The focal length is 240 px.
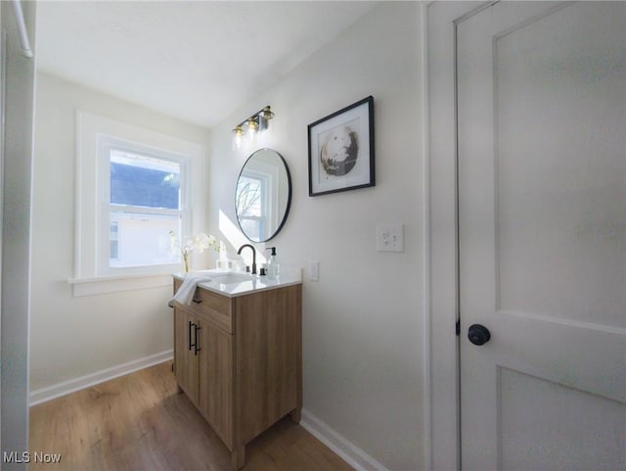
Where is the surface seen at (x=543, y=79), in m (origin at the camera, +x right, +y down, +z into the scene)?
(0.76, -0.51, 0.79)

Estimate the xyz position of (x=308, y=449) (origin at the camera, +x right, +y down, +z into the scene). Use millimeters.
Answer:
(-24, 1188, 1328)

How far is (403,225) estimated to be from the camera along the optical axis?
3.62 feet

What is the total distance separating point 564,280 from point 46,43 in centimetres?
284

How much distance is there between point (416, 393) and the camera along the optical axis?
107 centimetres

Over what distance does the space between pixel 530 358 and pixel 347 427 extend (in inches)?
38.4

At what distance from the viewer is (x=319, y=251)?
1458 millimetres

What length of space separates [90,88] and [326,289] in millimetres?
2426

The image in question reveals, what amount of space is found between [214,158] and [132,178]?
2.47 feet

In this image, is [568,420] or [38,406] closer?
[568,420]

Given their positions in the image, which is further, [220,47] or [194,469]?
[220,47]

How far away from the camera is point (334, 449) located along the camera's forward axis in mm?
1325

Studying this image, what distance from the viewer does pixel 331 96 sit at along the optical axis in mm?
1413

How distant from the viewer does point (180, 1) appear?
120 centimetres

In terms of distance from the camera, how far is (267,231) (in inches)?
70.6

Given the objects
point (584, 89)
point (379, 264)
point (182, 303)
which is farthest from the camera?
point (182, 303)

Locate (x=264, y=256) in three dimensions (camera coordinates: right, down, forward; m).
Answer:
(-0.37, 0.16, 1.83)

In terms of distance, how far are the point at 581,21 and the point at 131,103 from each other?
9.26 ft

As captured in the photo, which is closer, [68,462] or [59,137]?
[68,462]

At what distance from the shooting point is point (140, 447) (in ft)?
4.37

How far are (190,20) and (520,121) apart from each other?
5.39ft

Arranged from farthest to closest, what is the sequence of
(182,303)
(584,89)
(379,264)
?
1. (182,303)
2. (379,264)
3. (584,89)

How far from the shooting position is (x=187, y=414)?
1587 mm
